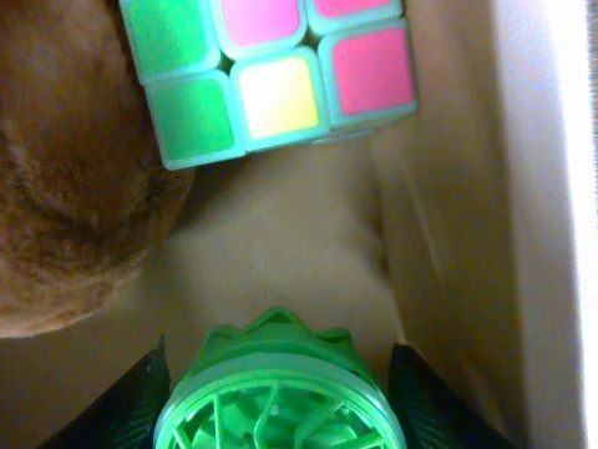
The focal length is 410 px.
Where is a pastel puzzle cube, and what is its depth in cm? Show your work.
Position in the image: (275, 74)
Edges: (144, 86), (407, 38)
Size in pixels = √((407 - 144)² + (86 - 38)²) = 267 px
Real size ≈ 5.7 cm
Distance = focal length · real size / size in pixels = 410 · 5.7 / 267 = 8.8 cm
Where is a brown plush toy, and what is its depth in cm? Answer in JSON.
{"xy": [26, 197], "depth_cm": 7.3}
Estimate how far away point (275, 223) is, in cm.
14.9
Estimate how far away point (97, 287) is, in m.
0.094
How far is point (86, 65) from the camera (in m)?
0.080
